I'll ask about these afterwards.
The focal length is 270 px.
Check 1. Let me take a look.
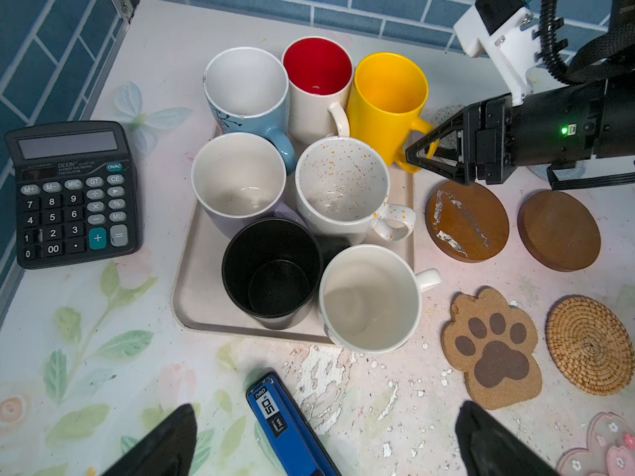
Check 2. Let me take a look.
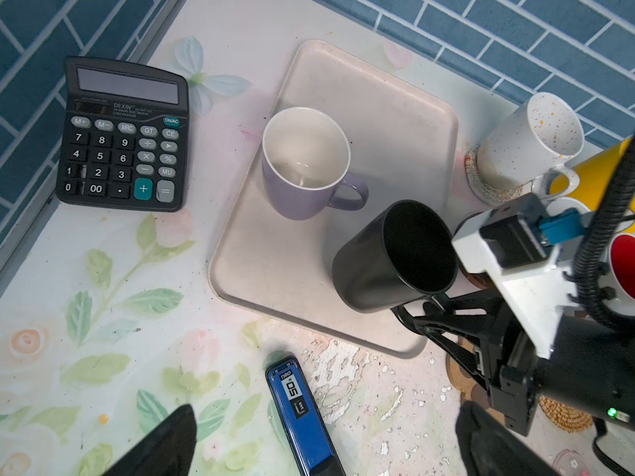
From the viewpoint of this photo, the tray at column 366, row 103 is 41 centimetres away.
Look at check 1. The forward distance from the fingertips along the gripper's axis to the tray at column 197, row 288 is 20 centimetres.
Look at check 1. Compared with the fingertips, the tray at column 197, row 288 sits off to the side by 14 centimetres left.
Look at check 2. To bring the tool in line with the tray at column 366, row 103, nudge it right.
